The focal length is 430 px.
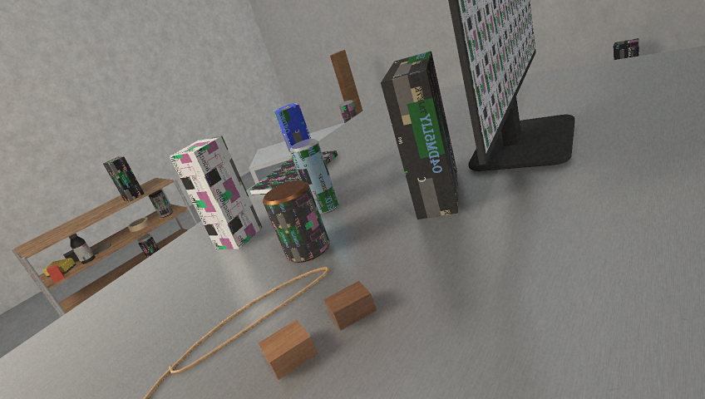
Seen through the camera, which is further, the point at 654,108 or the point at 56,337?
the point at 654,108

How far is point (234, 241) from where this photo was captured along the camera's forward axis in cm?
76.9

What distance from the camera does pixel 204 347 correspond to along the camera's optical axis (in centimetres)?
54.7

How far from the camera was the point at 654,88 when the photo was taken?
87.1 centimetres

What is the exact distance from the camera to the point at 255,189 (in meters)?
1.005

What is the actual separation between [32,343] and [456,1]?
0.799 metres

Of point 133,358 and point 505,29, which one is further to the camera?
point 505,29

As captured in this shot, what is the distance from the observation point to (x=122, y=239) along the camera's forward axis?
1941 millimetres

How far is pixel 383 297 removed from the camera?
20.90 inches

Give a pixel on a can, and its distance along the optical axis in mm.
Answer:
[297, 221], 633 mm

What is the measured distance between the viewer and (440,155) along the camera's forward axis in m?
0.621

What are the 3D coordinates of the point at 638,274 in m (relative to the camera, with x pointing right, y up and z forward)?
(0.293, -0.077, 0.441)

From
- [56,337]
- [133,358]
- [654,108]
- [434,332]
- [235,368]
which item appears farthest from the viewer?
[654,108]

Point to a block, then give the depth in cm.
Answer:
(288, 348), 45.9 cm

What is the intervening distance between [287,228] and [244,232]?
18.2cm

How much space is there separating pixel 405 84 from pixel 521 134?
0.362 meters

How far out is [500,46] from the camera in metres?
0.659

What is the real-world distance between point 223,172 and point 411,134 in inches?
13.43

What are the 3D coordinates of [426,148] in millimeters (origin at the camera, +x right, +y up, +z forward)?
(107, 74, 621)
